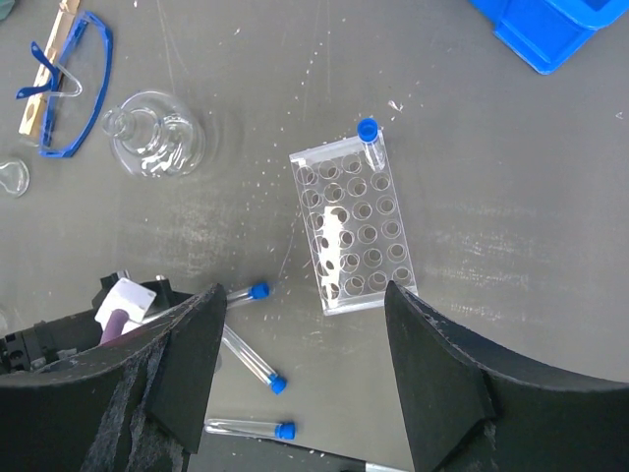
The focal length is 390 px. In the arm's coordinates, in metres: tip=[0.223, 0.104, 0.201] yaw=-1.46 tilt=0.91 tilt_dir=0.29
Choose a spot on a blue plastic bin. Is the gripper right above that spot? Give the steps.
Blue plastic bin: pixel (544, 31)
Spot straight below the gripper: (357, 265)
Offset right in the picture: about 0.133 m
Offset up in the picture: about 0.163 m
Picture right, in the arm's axes = (cos(yaw), sin(yaw)) = (cos(-1.46), sin(-1.46)) = (0.111, -0.994)
Picture up, in the arm's axes = (-sin(yaw), cos(yaw)) = (0.994, 0.111)
Move = offset right * picture right + offset up * picture up = 0.133 * (0.111, -0.994) + 0.163 * (0.994, 0.111) = (0.177, -0.114) m
Target = tip + move = (0.223, 0.104) + (0.177, -0.114) = (0.400, -0.010) m
Distance to move = sqrt(0.177^2 + (-0.114)^2) = 0.211 m
Lined up (within 0.02 m)? 0.211 >= 0.02, so no
